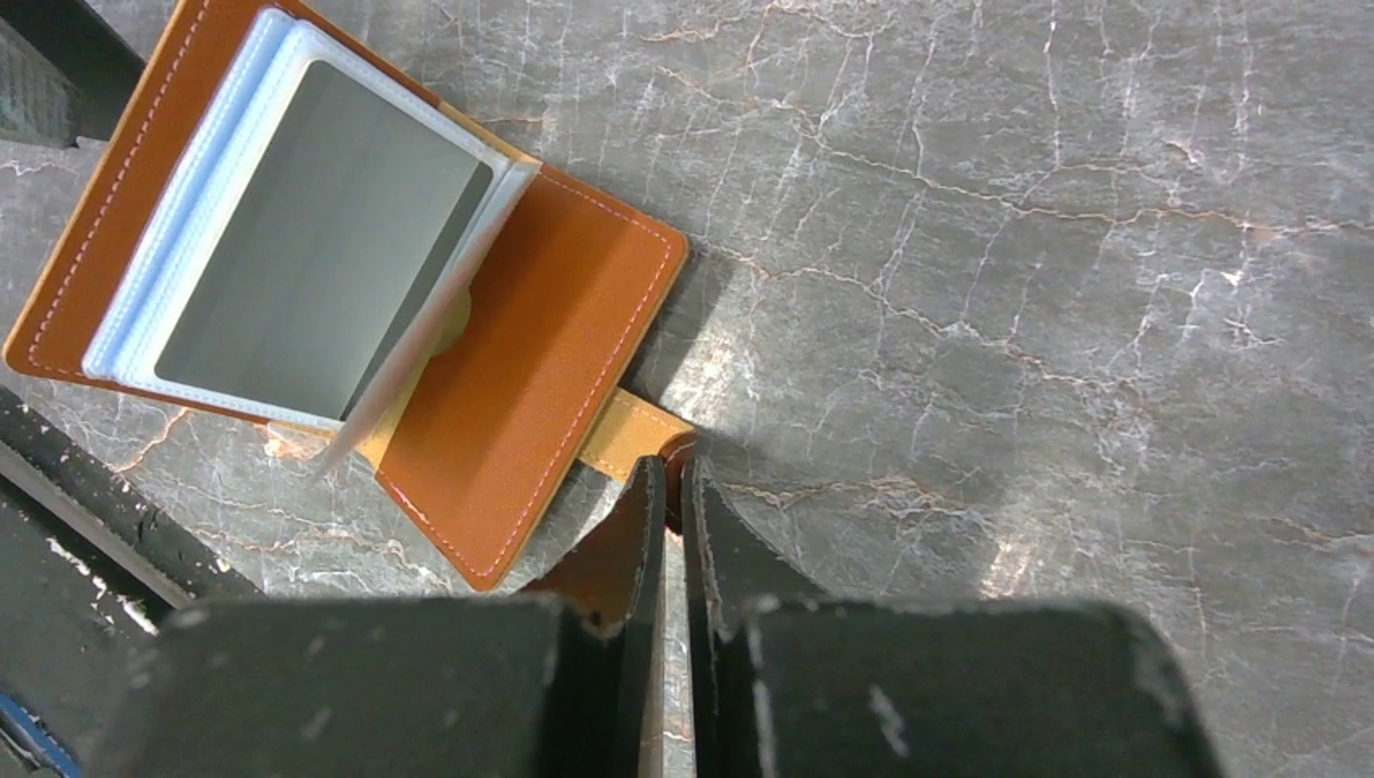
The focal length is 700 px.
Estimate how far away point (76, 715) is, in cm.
24.8
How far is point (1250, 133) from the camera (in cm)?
14.7
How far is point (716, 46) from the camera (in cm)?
18.9
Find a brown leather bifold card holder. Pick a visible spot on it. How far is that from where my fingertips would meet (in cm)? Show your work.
Where the fingertips would meet: pixel (678, 472), depth ≈ 14.9 cm
Brown leather bifold card holder: pixel (336, 274), depth ≈ 16.9 cm
Forward = object depth - fingertip depth = 16.9 - 14.9 = 2.0 cm
Right of the fingertips ≈ -8.3 cm
Down from the fingertips ≈ -4.6 cm
Total distance = √(forward² + right² + down²) = √(2.0² + (-8.3)² + (-4.6)²) = 9.7 cm
